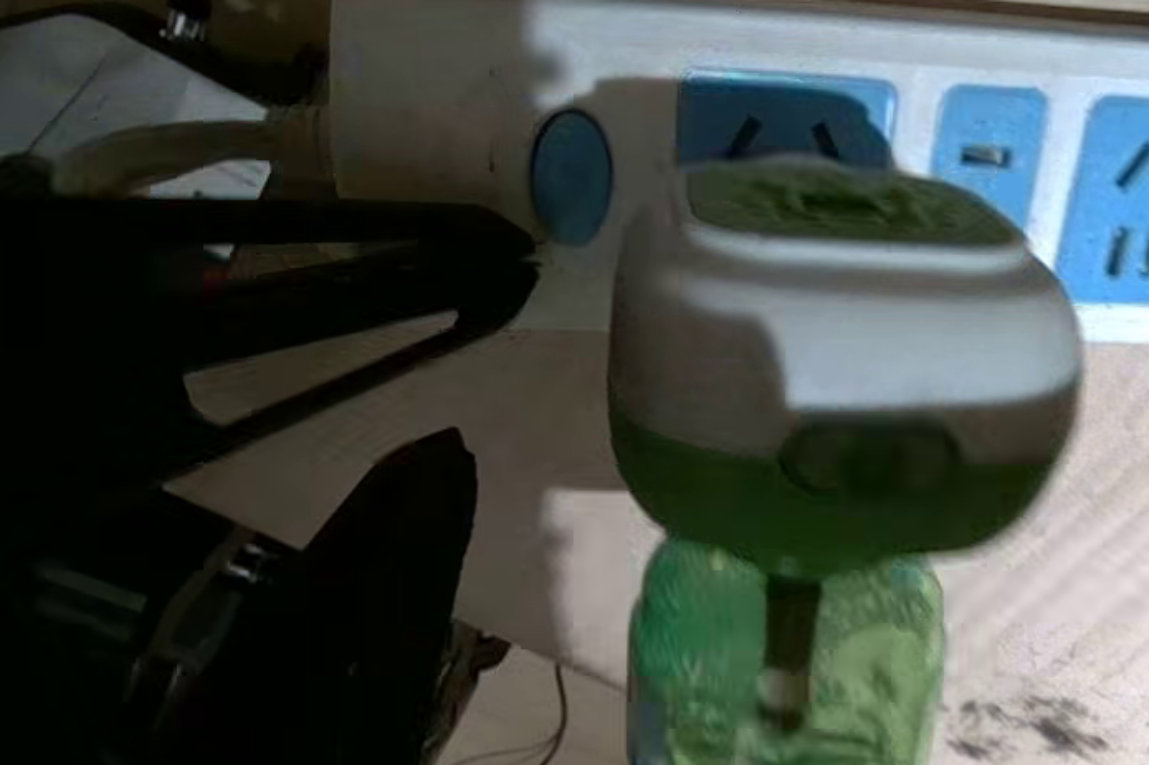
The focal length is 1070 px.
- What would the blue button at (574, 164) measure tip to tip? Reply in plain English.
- The longest visible dimension of the blue button at (574, 164) is 20 mm.
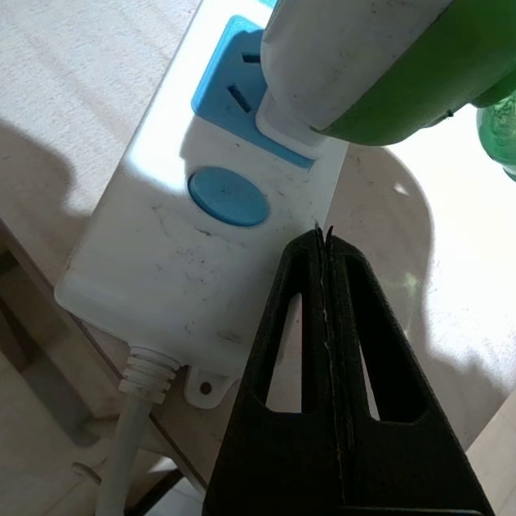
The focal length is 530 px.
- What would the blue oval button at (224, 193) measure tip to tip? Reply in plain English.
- The longest visible dimension of the blue oval button at (224, 193) is 21 mm.
